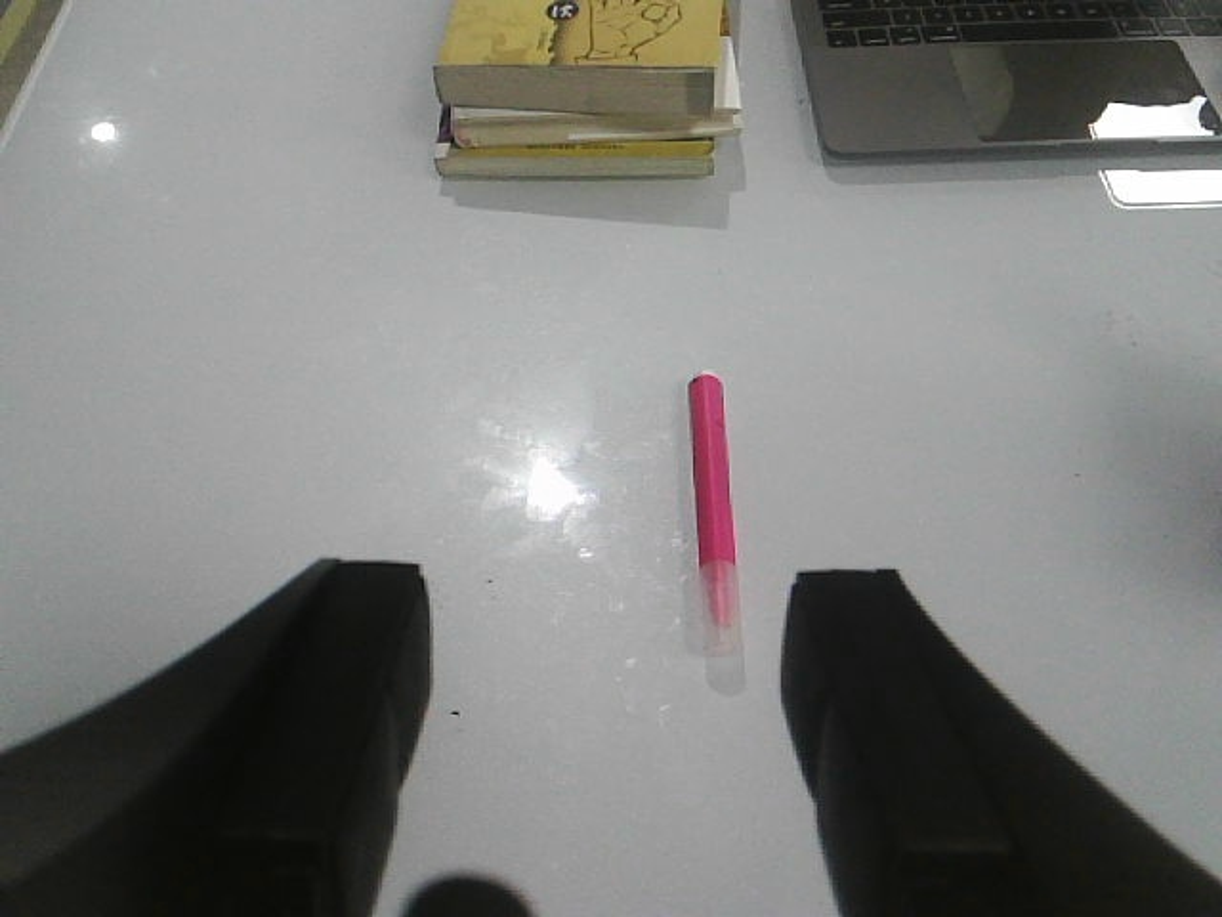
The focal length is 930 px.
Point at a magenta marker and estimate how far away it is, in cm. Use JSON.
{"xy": [711, 453], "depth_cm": 40.4}
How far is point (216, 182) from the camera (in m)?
0.527
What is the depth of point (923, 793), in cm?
7.6
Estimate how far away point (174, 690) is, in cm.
8.2
